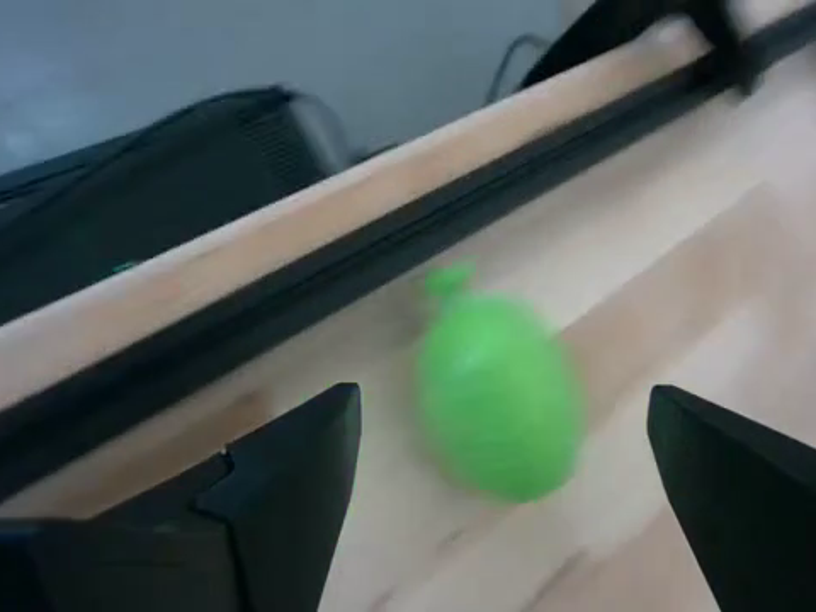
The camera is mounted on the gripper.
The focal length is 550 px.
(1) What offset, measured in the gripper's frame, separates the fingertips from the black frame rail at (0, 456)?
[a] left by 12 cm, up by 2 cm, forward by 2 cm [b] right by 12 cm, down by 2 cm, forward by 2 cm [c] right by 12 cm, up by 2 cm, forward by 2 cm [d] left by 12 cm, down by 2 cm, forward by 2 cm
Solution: [d]
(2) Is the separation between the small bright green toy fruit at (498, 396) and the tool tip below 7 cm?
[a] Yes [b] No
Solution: [a]
